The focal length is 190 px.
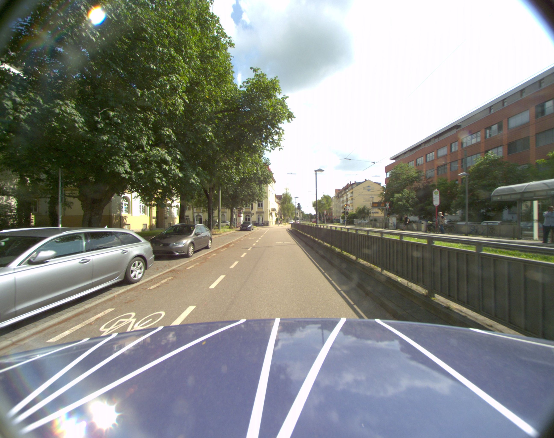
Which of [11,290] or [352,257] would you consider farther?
[352,257]

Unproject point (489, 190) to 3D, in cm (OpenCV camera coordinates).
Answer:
(2426, -352, 2229)

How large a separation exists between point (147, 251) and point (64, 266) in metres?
2.20

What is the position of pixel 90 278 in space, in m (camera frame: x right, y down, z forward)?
(-3.69, 1.12, 3.84)

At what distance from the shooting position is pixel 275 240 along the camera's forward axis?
633 inches

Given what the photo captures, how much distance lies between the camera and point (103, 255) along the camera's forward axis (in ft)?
15.2

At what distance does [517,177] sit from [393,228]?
15.4m

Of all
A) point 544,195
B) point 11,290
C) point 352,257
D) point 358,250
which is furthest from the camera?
point 544,195

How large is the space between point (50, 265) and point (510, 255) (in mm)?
15089

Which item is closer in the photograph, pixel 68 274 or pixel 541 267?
pixel 68 274

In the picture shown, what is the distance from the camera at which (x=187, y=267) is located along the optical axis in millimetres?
7559

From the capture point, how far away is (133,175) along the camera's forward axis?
24.4 feet

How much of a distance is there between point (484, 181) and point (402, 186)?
1488 centimetres

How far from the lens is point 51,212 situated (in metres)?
18.4

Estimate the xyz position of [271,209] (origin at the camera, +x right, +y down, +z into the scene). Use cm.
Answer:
(-194, -342, 5914)

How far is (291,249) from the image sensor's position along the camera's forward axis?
11488 mm

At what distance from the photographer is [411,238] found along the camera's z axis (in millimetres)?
16614

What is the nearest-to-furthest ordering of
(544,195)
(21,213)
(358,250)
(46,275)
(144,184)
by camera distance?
(46,275) → (358,250) → (144,184) → (544,195) → (21,213)

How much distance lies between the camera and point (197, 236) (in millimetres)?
9342

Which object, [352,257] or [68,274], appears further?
[352,257]

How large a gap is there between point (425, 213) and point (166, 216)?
4554 centimetres

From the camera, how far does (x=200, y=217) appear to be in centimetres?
5694

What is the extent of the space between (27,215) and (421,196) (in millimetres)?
50895
